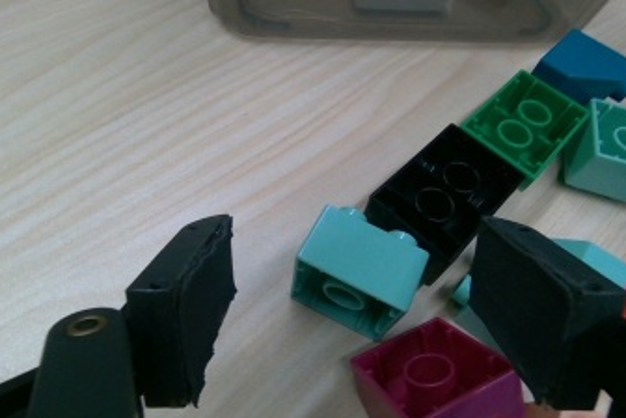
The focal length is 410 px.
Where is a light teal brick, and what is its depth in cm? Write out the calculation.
Position in the image: (360, 269)
Opposite edges: (304, 244), (412, 298)
Size in pixels = sqrt((412 - 304)**2 + (298 - 244)**2) = 121 px
Real size ~ 3.1 cm
Depth = focal length * real size / size in pixels = 410 * 3.1 / 121 = 10.5 cm
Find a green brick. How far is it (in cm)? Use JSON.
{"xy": [528, 120], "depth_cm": 15.2}
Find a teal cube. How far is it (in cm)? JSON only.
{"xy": [625, 152], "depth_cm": 15.3}
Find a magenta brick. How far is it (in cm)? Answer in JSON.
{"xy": [440, 381], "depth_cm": 10.8}
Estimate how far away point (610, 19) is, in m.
0.236
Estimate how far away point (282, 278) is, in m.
0.135
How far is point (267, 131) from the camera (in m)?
0.166
